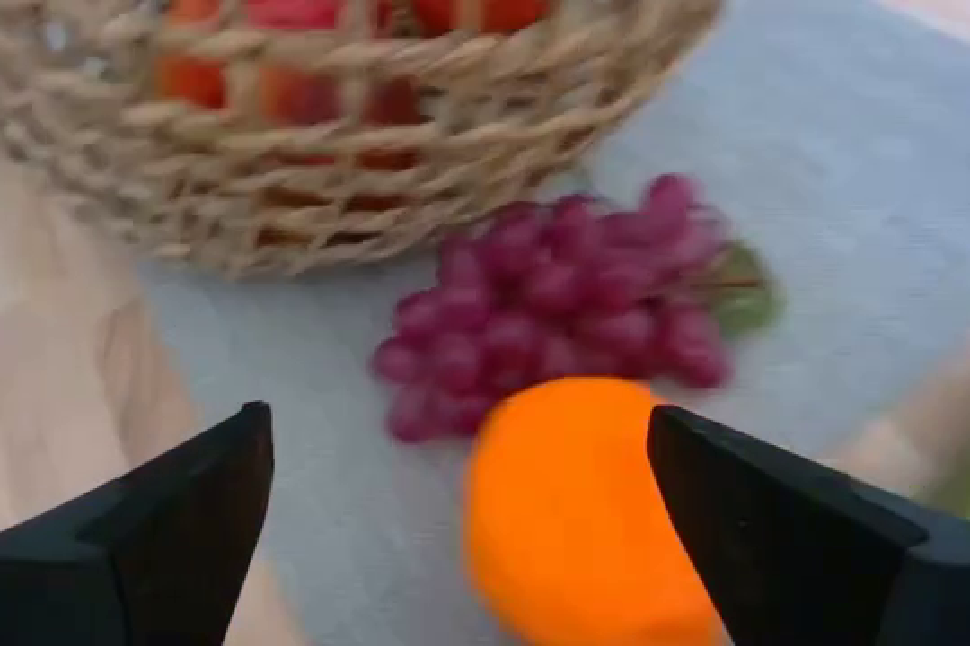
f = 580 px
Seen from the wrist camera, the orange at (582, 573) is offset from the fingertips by 2.7 centimetres to the right.
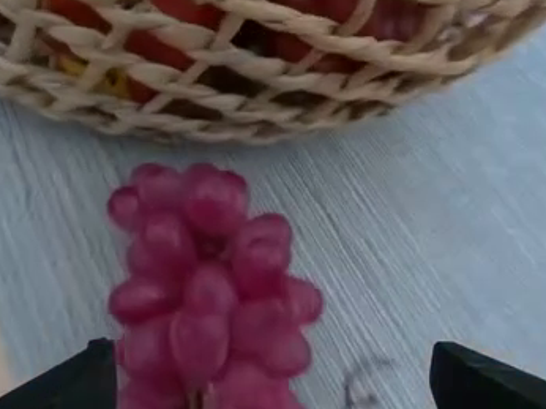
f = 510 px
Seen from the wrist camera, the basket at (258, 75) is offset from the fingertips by 0.4 centimetres to the left.
